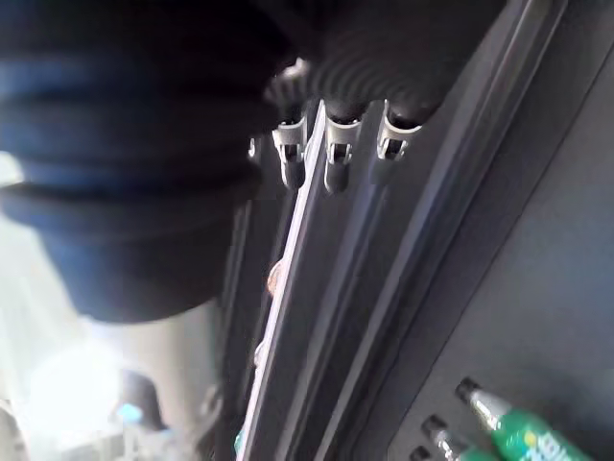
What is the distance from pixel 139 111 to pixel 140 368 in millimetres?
65

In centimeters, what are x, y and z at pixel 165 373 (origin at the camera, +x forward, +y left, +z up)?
(7.9, 3.6, -3.6)

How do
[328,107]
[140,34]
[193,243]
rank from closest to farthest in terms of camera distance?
1. [140,34]
2. [193,243]
3. [328,107]

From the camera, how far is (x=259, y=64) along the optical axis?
0.055 meters

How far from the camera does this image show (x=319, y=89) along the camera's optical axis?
7.2 cm

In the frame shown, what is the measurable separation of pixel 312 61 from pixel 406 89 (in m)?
0.027

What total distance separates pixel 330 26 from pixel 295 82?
1.5cm

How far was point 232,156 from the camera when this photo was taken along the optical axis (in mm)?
60

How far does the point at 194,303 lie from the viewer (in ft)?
0.235

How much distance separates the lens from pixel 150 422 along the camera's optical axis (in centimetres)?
8.9

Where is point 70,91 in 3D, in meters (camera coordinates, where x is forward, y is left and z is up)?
(0.042, 0.033, 0.021)

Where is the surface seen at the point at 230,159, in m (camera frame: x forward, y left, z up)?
(0.060, 0.014, 0.016)

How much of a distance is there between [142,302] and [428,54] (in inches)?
3.34

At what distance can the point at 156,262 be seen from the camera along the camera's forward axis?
0.061 meters

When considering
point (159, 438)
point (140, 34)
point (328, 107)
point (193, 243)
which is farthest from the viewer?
point (328, 107)

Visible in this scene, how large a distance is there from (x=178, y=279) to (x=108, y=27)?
4.6cm

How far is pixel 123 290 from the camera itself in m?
0.062

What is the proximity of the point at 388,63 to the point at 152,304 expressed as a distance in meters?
0.077

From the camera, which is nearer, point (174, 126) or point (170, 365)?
point (174, 126)

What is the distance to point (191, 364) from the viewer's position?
8.1 centimetres

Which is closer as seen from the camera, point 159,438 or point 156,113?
point 156,113

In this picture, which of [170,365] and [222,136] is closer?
[222,136]

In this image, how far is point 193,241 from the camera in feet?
0.206
